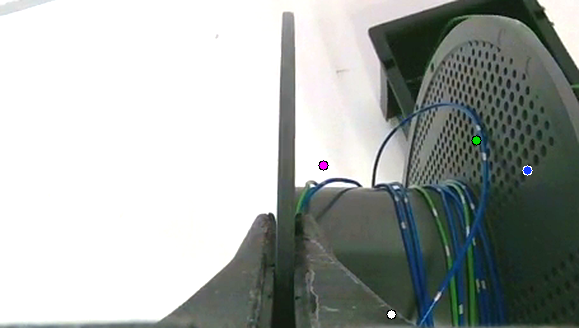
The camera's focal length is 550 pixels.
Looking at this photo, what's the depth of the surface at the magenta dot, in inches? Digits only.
17.7

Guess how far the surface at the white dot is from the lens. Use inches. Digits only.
3.2

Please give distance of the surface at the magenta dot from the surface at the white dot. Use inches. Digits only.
14.5

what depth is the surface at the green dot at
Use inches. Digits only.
6.7

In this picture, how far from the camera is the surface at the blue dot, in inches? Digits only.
5.6

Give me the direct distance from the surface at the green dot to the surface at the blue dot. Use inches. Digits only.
1.2

